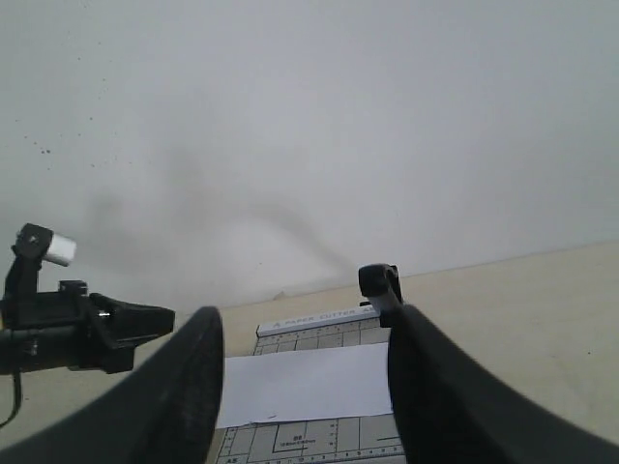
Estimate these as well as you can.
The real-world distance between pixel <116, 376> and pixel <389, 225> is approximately 45cm.
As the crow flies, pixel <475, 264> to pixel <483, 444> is 69cm.
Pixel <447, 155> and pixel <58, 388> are 65cm apart.
